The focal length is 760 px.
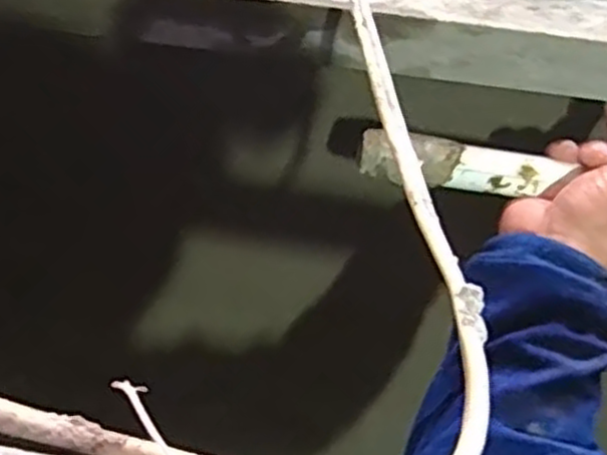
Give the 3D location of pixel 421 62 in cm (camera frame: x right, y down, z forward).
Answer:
(6.9, -10.0, 44.8)

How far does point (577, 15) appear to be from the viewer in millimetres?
437

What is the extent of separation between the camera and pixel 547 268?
38.3 centimetres

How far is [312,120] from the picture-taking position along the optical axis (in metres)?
0.545

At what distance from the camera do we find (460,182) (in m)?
0.434

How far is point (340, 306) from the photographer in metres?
0.718

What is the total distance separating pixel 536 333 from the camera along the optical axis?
377 mm

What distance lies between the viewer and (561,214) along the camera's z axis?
40.3 centimetres

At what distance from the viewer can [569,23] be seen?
0.431m

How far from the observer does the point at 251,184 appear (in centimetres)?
61.6
